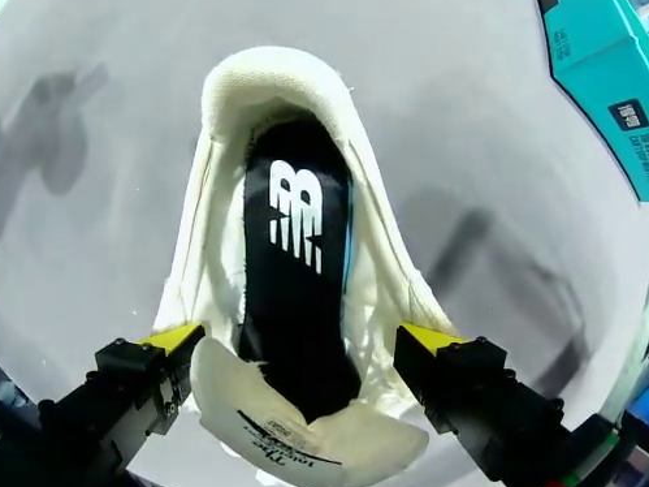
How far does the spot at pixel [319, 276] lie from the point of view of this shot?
14.4 centimetres.
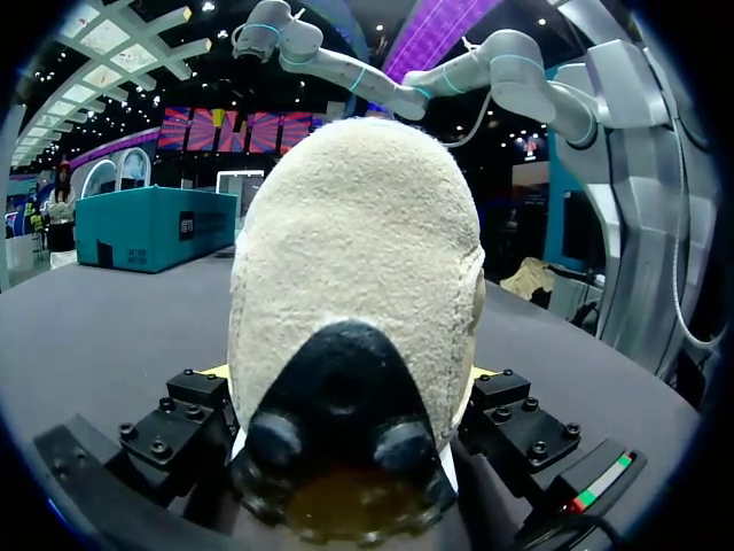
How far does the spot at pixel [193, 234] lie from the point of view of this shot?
40.0 centimetres.
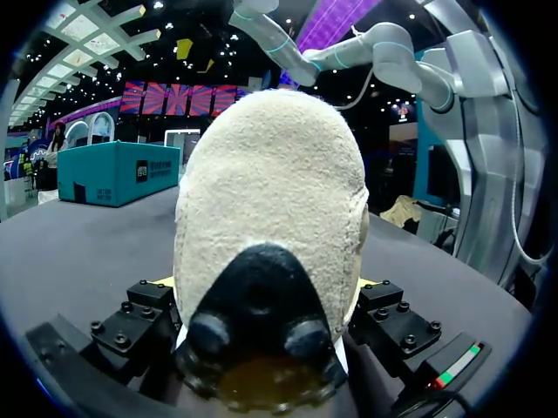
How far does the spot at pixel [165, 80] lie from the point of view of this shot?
365.1 centimetres.
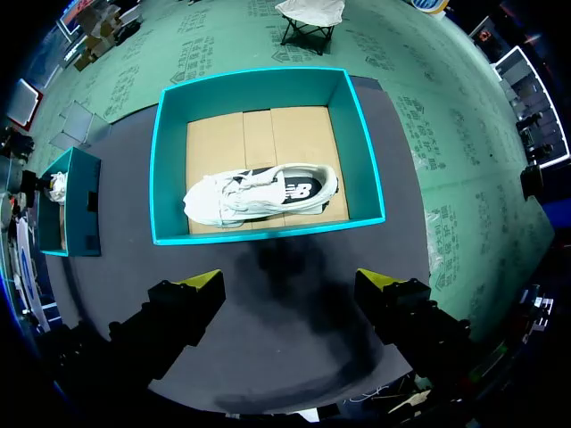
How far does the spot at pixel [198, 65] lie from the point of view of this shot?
126.9 centimetres.
